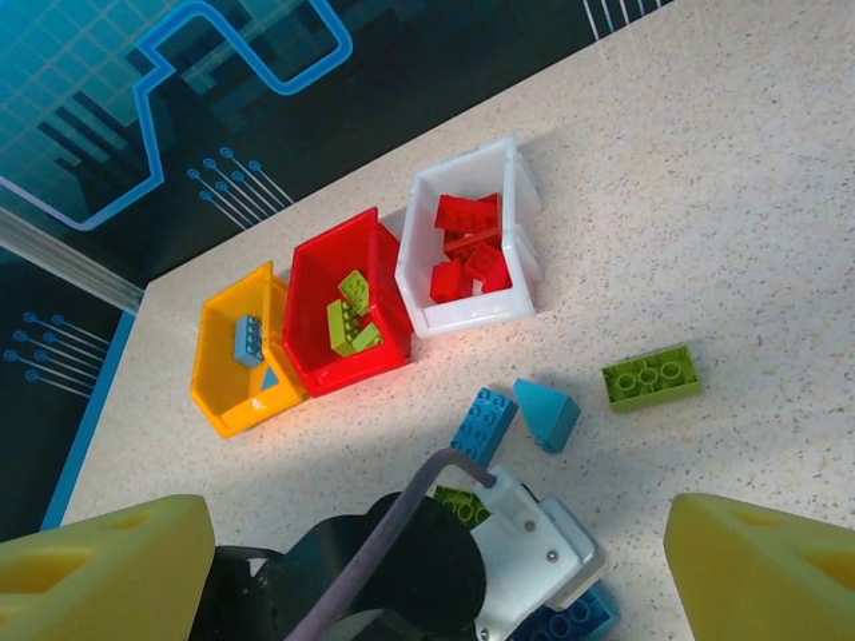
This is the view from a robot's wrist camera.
<question>Is the red lego located at (449, 281) located at the right of the gripper, in this picture? Reply YES or NO.</question>
<answer>YES</answer>
